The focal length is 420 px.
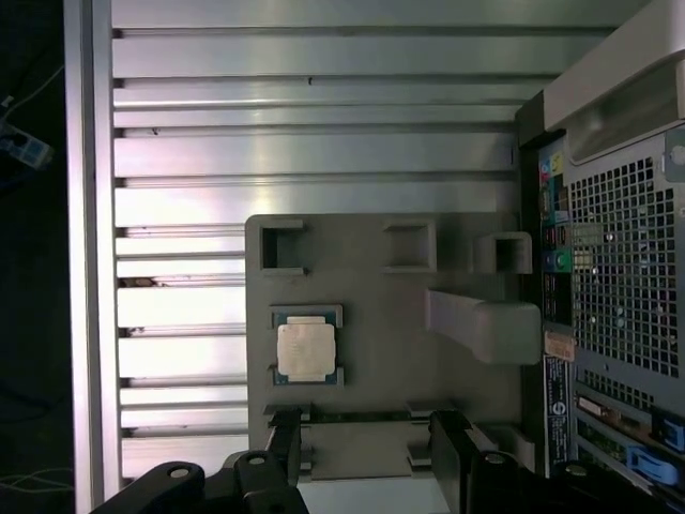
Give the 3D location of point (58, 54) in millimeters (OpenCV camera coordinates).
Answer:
(-757, -555, 1115)

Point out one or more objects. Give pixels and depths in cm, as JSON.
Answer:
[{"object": "thick grey plastic post", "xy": [487, 327], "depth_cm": 19.7}, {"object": "perforated grey metal computer case", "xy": [626, 269], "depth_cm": 23.4}, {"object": "pale grey moulded plastic tray", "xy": [375, 322], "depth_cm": 33.2}]

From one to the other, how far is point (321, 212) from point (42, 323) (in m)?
1.116

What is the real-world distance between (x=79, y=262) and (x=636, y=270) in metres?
0.379

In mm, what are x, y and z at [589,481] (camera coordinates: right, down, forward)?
(58, 51, 98)

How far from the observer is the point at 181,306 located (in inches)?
13.11

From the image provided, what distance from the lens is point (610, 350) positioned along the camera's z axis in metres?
0.247

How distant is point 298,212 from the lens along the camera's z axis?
33.6 cm

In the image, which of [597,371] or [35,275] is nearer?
[597,371]

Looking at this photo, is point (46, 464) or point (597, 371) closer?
point (597, 371)

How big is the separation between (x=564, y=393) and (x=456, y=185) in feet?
0.585

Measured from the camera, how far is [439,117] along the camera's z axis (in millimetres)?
340

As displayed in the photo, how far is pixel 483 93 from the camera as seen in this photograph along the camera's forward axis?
1.119 feet

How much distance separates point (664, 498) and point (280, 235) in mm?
278

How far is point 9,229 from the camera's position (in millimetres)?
1102

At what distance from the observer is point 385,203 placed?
0.338 m

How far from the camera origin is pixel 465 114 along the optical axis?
34.1 centimetres

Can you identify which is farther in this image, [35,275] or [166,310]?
[35,275]
